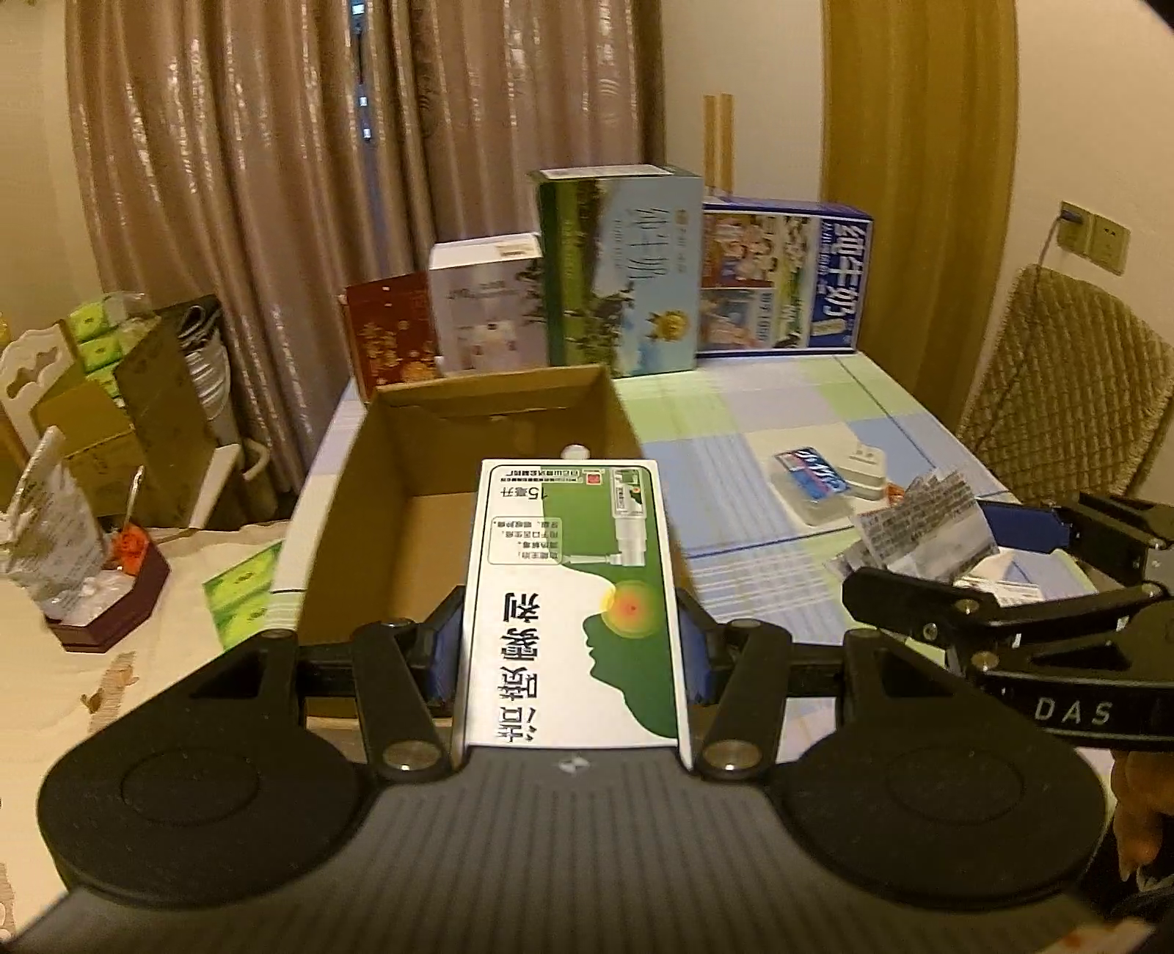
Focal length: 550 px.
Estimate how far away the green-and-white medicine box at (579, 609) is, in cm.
12.1
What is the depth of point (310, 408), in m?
1.642
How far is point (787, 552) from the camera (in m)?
0.468
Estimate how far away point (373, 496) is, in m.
0.436
